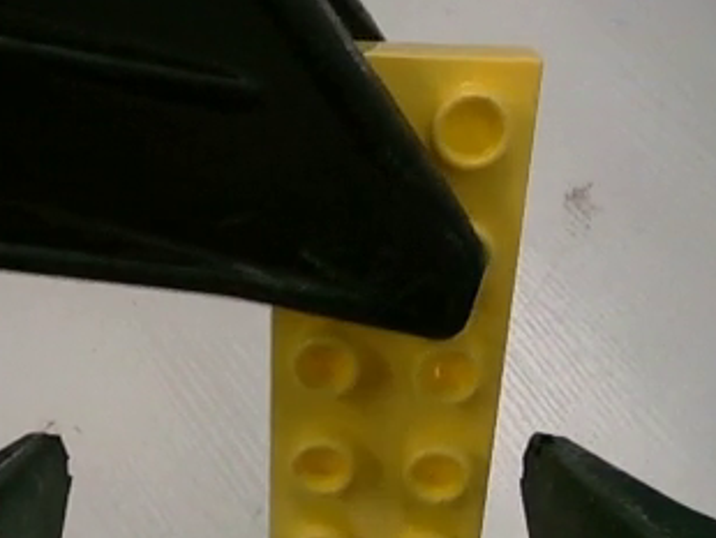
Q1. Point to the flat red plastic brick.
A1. flat red plastic brick not found

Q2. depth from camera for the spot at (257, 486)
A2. 34.6 cm

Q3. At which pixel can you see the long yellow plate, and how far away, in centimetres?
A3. (403, 446), 12.6 cm

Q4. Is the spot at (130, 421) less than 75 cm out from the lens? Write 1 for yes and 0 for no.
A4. 1

